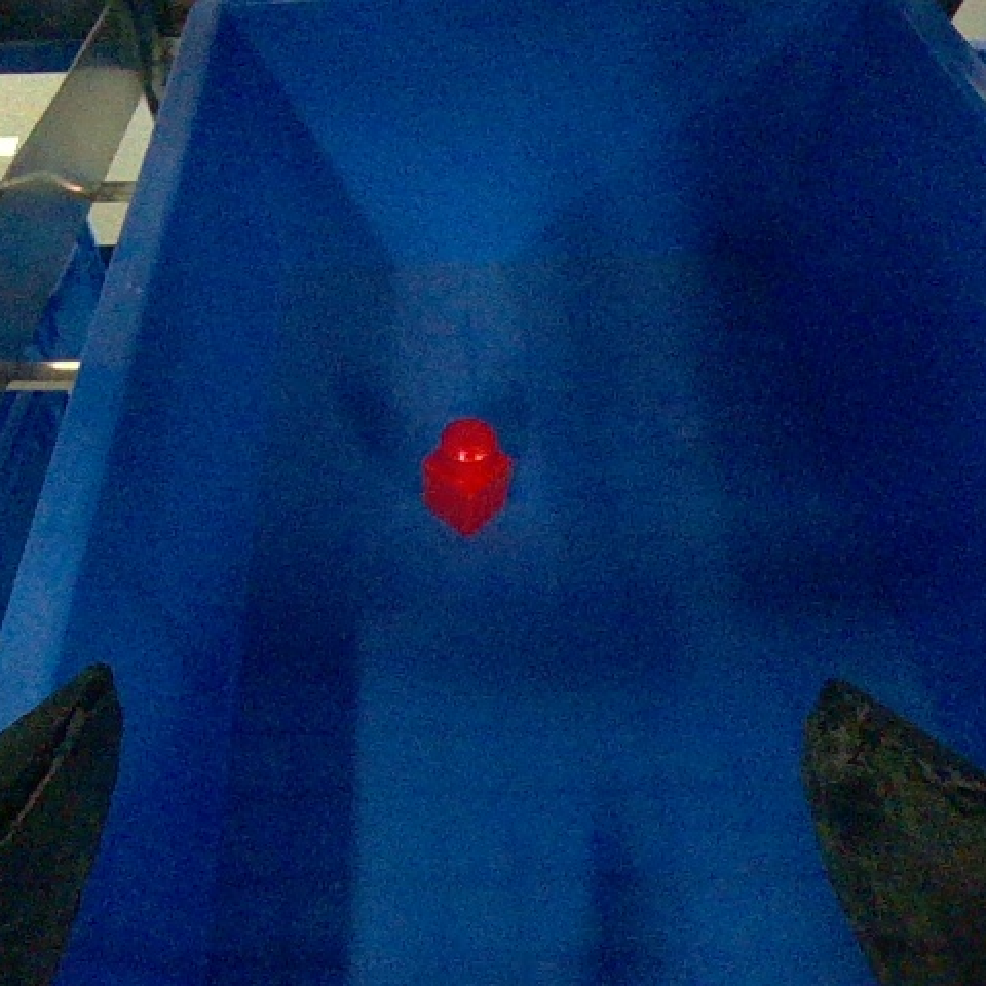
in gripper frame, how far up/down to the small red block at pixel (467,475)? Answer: down 110 mm
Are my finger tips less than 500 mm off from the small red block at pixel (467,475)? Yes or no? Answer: yes
